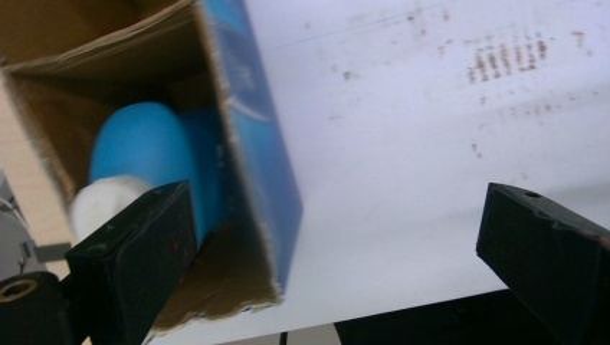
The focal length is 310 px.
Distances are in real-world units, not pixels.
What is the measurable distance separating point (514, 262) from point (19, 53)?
206mm

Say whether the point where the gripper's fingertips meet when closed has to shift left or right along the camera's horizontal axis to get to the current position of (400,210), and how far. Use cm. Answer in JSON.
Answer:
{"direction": "right", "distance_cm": 9.6}

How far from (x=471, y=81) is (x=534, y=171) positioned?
125 millimetres

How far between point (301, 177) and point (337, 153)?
46 mm

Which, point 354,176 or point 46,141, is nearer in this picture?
point 46,141

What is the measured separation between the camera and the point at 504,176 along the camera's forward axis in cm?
33.7

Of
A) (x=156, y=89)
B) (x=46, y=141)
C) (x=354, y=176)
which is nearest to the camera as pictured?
(x=46, y=141)

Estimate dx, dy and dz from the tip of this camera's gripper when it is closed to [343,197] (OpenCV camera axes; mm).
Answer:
(32, 19, 226)

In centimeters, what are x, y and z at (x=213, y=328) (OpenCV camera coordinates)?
(-11.1, 18.9, 37.8)

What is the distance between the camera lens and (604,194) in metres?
0.342

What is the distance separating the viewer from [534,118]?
1.053ft

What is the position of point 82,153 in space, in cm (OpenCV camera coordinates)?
(-11.4, -1.0, 15.9)

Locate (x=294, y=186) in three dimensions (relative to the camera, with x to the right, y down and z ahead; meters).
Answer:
(-0.011, 0.013, 0.323)

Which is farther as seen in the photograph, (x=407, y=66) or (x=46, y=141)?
(x=407, y=66)

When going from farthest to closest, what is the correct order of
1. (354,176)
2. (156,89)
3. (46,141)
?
(354,176) → (156,89) → (46,141)

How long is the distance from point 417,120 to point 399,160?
4.5cm

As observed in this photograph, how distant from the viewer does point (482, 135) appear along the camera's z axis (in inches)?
12.80

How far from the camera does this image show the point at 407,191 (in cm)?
33.9

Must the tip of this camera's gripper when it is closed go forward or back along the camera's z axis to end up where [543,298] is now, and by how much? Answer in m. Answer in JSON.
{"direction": "back", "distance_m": 0.040}

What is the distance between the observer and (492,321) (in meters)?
0.482

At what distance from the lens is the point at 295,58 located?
0.304 metres

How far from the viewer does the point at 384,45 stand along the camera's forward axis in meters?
0.302

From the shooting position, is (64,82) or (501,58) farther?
(501,58)

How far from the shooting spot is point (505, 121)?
32.2 centimetres

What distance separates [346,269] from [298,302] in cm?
7.1

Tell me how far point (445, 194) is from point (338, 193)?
11.7 cm

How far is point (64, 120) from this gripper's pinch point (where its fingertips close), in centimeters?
13.9
